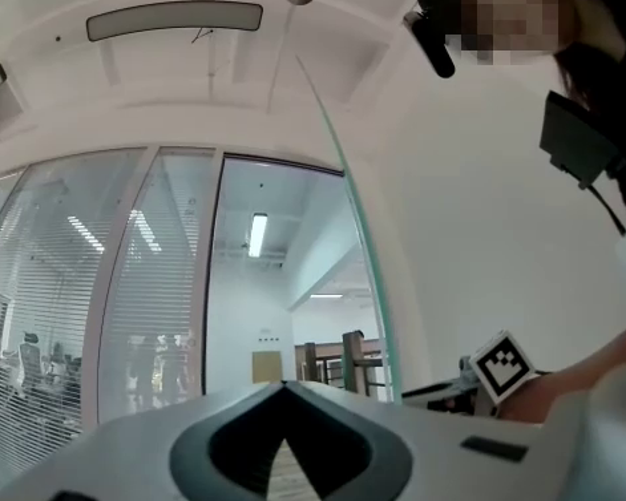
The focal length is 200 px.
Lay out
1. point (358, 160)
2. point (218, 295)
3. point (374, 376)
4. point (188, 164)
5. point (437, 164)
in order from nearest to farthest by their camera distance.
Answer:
point (437, 164) → point (188, 164) → point (358, 160) → point (374, 376) → point (218, 295)

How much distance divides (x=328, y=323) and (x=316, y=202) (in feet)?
10.111

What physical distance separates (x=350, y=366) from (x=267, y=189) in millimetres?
2920

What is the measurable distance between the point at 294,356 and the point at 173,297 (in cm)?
393.7

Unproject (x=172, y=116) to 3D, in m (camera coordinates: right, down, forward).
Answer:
(-1.075, -1.132, 1.261)

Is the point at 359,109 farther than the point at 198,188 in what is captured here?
Yes

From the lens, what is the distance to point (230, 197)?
328.6 centimetres

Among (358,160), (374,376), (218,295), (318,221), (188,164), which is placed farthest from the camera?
(218,295)

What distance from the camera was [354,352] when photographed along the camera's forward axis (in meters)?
1.989

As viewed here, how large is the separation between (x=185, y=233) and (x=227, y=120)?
1108 millimetres

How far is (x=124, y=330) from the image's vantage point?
0.568 meters

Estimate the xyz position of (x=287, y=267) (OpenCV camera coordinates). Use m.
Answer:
(-0.560, 0.380, 4.428)

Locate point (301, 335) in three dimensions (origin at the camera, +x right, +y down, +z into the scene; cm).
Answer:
(-25.4, 198.4, 439.3)

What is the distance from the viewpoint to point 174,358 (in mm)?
604

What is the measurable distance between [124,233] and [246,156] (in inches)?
35.64

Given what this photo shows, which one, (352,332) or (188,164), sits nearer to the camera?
(188,164)

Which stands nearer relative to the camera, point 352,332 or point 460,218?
point 460,218

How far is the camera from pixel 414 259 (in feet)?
3.094

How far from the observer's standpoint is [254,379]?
3465 mm

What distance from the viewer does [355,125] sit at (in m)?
2.101

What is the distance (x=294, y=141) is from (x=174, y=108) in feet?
3.550

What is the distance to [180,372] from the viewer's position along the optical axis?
0.585 m

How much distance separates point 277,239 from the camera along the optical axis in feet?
13.999
